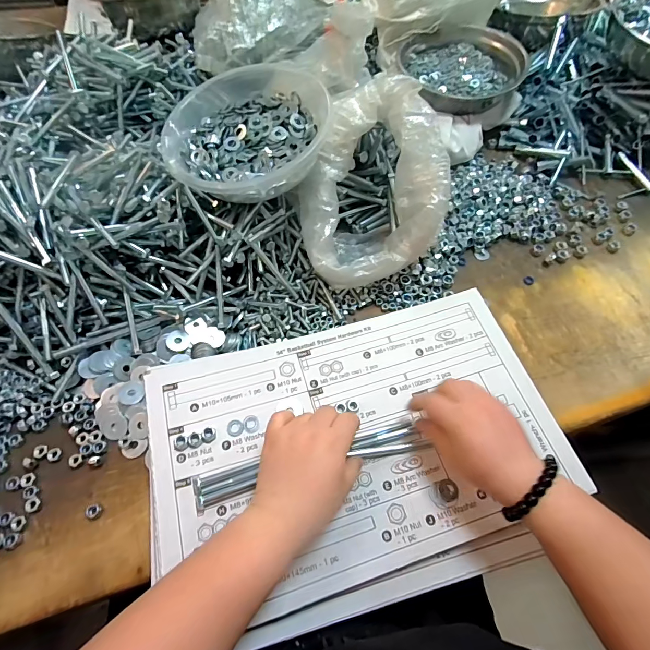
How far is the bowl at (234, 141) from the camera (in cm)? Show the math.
Edge pixels: (161, 131), (327, 129)
Actual span ≈ 20.6 cm
Apparent span = √((327 − 161)² + (131 − 129)²) = 166 px
Focal length ≈ 370 px
Distance from the camera = focal length × actual span ÷ apparent span = 370 × 20.6 ÷ 166 = 45.9 cm
